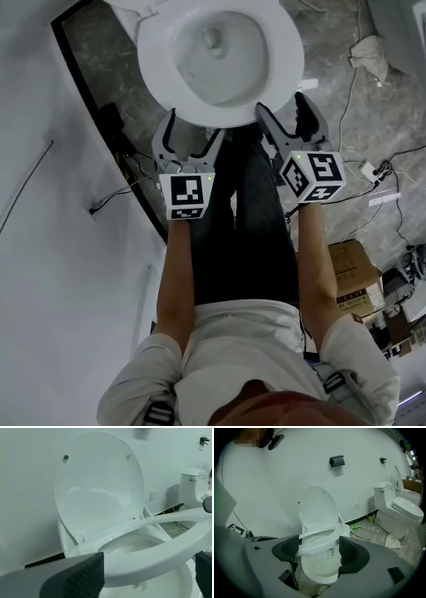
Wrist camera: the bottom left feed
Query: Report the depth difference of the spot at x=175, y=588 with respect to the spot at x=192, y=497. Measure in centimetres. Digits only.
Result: -44.1
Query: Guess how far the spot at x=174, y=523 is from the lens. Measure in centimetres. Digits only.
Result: 103.6
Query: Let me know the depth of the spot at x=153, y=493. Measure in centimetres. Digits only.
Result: 94.6
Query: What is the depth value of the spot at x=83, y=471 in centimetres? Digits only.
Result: 37.7
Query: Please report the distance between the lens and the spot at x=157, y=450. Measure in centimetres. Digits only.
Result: 73.8
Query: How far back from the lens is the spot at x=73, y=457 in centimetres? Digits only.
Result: 35.0
